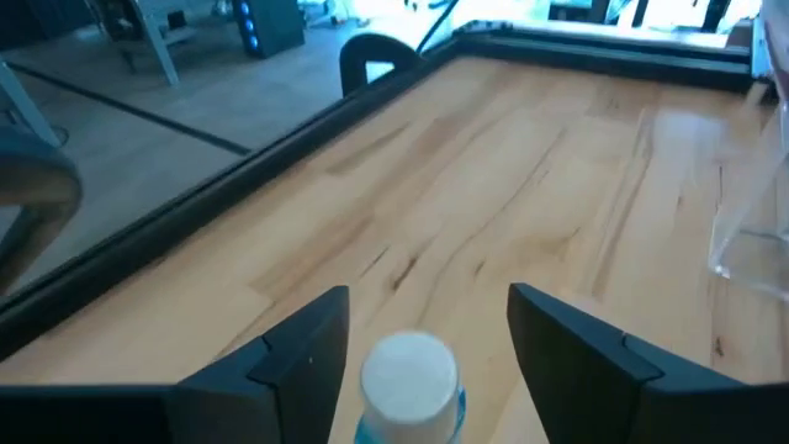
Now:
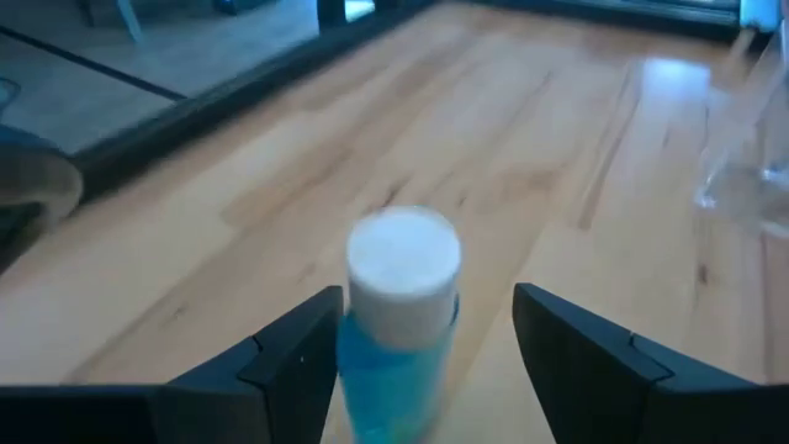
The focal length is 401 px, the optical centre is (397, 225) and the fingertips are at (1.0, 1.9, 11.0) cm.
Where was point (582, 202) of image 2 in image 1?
[596, 269]
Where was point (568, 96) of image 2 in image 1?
[582, 156]
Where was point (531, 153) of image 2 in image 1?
[545, 218]
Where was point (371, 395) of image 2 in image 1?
out of view
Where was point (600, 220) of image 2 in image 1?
[614, 288]
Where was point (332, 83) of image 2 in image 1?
[355, 145]
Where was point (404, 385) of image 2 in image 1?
out of view
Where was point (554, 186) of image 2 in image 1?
[567, 254]
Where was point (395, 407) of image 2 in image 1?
out of view
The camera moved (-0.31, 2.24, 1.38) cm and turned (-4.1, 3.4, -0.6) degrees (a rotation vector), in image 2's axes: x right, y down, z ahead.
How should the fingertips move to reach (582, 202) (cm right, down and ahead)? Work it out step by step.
Same point in image 1: (596, 269)
Lens distortion: small
Without the rotation = (596, 269) rotated by (4.1, -3.4, 0.6) degrees = (566, 241)
Shift in y = 241 - 202 = 39 px
Pixels from centre = 241 - 225 = 16 px
Depth = (focal length · move down - pixels from centre · move ahead) / shift = (401 · 2.24 - 16 · 1.38) / 39 = (898.24 - 22.08) / 39 = 876.16 / 39 = 22.5 cm
Right of the camera = (x - centre x) · depth / focal length = (582 - 397) · 22.5 / 401 = 10.4 cm
Down from the camera = (y - centre y) · depth / focal length = (202 - 225) · 22.5 / 401 = -1.3 cm
From the fingertips = (right, down, depth) - fingertips = (10.4, -1.3, 22.5) - (1.0, 1.9, 11.0) = (9.4, -3.2, 11.5) cm
Is that point where the fingertips would close? no
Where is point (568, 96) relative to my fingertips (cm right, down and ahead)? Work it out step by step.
Same point in image 1: (582, 156)
Lens distortion: small
Without the rotation = (582, 156) rotated by (4.1, -3.4, 0.6) degrees = (557, 130)
Shift in y = 130 - 96 = 34 px
Pixels from centre = 130 - 225 = -95 px
Depth = (focal length · move down - pixels from centre · move ahead) / shift = (401 · 2.24 - (-95) · 1.38) / 34 = (898.24 - (-131.1)) / 34 = 1029.34 / 34 = 30.3 cm
Right of the camera ≈ 13.1 cm
Down from the camera ≈ -9.8 cm
From the fingertips = (right, down, depth) - fingertips = (13.1, -9.8, 30.3) - (1.0, 1.9, 11.0) = (12.1, -11.7, 19.3) cm
Is that point where the fingertips would close? no
